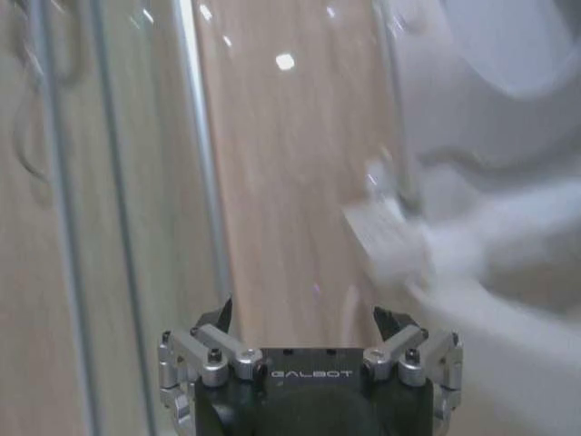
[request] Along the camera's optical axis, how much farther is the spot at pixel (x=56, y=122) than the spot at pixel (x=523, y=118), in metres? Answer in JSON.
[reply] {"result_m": 0.407}
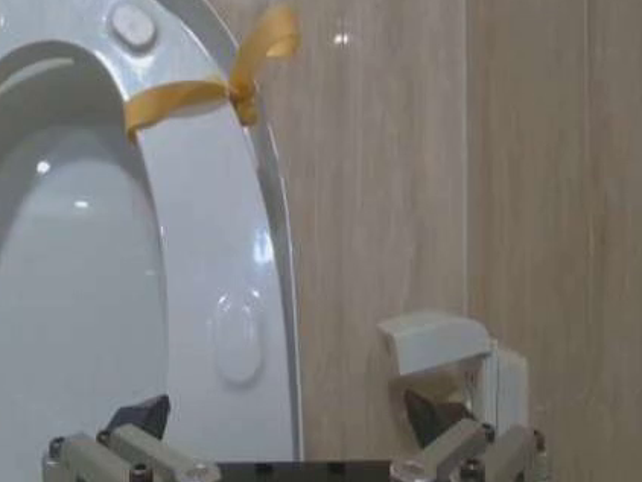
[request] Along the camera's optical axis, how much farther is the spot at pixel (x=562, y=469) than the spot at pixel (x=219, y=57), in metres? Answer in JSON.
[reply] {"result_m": 0.141}
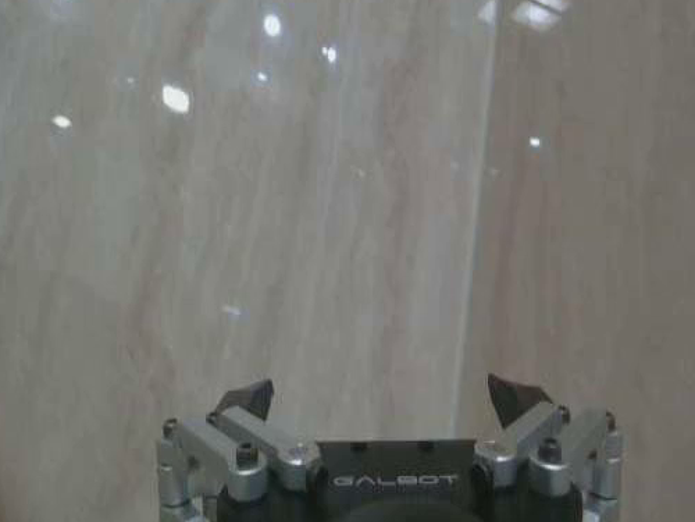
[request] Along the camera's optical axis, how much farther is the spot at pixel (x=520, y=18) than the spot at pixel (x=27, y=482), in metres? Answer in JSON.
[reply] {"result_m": 0.121}
